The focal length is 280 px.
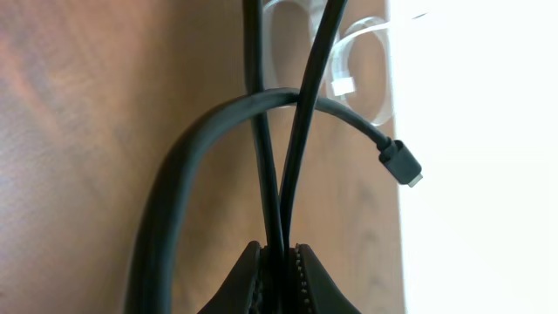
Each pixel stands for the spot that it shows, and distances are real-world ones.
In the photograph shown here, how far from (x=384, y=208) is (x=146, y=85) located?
1.275ft

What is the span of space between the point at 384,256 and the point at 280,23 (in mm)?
432

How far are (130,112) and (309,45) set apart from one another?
0.168m

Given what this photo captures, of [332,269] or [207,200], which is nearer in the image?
[207,200]

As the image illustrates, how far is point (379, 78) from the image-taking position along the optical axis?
0.352 metres

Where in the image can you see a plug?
(401,163)

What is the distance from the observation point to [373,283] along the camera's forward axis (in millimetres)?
503

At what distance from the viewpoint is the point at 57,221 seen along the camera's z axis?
17.4 cm

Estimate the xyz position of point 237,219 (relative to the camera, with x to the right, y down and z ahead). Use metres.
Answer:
(-0.041, 0.058, 0.266)

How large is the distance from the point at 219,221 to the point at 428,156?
12.07 inches

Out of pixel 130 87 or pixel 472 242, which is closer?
pixel 130 87

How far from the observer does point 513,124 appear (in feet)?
0.997

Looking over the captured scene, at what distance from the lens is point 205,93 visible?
214 mm

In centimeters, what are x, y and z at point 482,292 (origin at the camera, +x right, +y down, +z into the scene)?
(32.8, 22.0, 45.6)

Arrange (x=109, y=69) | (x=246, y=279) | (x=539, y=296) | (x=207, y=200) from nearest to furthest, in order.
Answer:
1. (x=246, y=279)
2. (x=109, y=69)
3. (x=207, y=200)
4. (x=539, y=296)

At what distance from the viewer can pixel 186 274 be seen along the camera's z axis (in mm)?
246

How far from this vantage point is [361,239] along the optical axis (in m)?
0.432

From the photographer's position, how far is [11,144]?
0.498 feet
